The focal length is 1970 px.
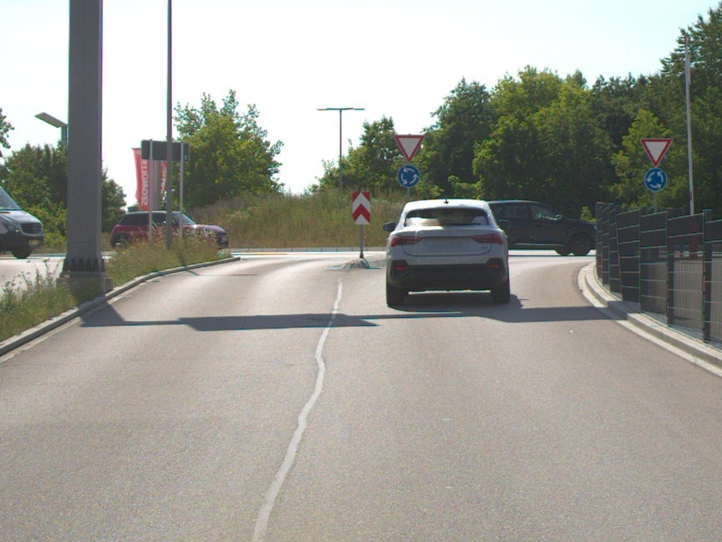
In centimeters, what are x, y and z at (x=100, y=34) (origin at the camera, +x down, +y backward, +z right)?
(-401, -3379, -445)

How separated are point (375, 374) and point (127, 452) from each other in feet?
18.0

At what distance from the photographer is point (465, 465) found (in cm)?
1183

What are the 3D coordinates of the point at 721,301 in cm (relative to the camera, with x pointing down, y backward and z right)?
(31, -2012, 369)

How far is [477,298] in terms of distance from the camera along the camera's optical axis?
99.2ft

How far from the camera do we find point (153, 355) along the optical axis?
21074 mm

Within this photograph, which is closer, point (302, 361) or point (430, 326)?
point (302, 361)

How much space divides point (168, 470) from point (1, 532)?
2309mm

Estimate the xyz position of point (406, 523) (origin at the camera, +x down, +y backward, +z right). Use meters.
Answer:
(1.22, -9.64, 0.22)

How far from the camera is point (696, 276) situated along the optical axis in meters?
21.8

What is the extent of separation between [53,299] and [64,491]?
704 inches

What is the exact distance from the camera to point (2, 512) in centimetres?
1029

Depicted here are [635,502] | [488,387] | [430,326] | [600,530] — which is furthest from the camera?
[430,326]

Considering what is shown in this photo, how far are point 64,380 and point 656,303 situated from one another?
1087 cm

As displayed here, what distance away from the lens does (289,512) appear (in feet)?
32.9

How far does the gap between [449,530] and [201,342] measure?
531 inches

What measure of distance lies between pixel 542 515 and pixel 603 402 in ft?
18.1

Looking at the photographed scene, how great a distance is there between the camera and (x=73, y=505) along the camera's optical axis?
34.3ft

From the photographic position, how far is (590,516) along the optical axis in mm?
9940

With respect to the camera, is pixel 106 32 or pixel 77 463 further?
pixel 106 32

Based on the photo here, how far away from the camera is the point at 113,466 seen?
1209 centimetres

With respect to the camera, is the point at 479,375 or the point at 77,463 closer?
the point at 77,463

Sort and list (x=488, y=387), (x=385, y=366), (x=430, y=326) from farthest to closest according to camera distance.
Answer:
1. (x=430, y=326)
2. (x=385, y=366)
3. (x=488, y=387)
